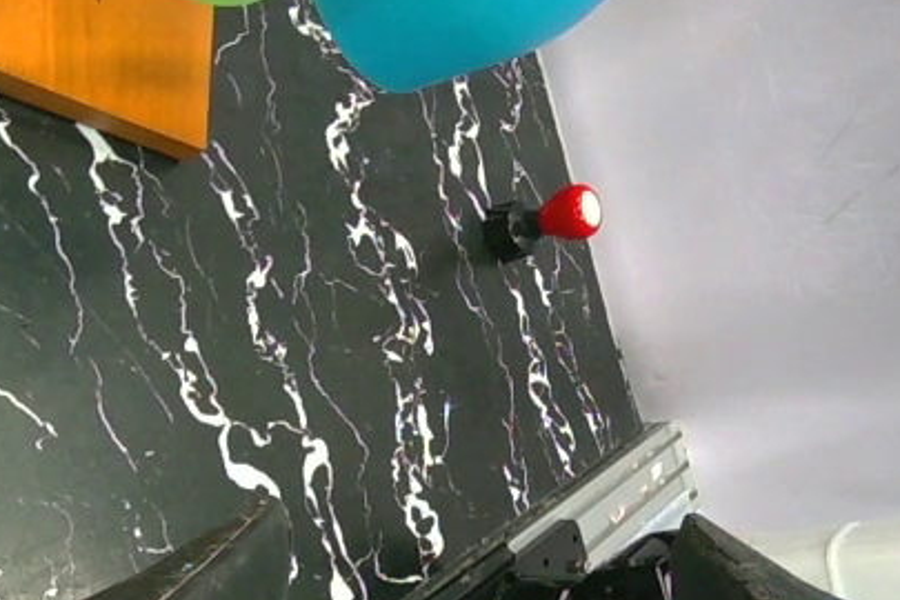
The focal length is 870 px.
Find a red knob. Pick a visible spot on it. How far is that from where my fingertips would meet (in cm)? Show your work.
Where the fingertips would meet: pixel (475, 530), depth ≈ 14.9 cm
Red knob: pixel (570, 214), depth ≈ 57.2 cm
Forward = object depth − fingertip depth = 57.2 − 14.9 = 42.3 cm
Right of the fingertips ≈ 5.7 cm
Down from the fingertips ≈ -15.3 cm
Straight-line distance = √(forward² + right² + down²) = √(42.3² + 5.7² + (-15.3)²) = 45.3 cm
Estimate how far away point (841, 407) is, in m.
0.684
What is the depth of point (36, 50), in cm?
35.7
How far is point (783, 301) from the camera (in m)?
0.680
